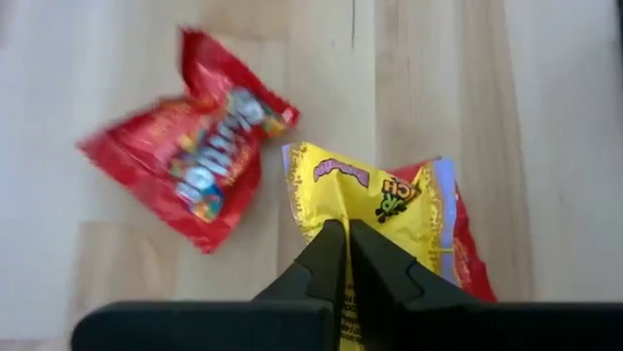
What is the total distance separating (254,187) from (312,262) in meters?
0.072

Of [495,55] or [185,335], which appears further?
[495,55]

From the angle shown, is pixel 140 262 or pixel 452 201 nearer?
pixel 452 201

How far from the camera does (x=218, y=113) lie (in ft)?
0.448

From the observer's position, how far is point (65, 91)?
0.152 meters

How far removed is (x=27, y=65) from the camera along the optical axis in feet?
0.499

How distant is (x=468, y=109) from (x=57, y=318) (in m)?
0.213

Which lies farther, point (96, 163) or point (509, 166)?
point (509, 166)

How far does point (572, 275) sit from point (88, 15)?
0.269 m

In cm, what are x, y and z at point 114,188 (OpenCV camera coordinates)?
(-8.9, 0.6, 14.7)

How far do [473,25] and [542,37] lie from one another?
0.040 metres

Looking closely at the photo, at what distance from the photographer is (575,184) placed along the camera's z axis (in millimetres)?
164

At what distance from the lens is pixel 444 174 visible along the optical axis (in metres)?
0.122

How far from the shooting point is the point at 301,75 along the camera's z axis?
0.531 ft

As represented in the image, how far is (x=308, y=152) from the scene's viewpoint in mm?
117

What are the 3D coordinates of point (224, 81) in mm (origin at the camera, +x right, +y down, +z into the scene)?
(-36, -39, 136)

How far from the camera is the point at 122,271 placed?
0.466ft

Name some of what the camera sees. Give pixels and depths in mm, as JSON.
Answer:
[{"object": "flat red packet", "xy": [464, 258], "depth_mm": 146}, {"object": "yellow crinkly candy packet", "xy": [365, 199], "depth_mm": 111}]
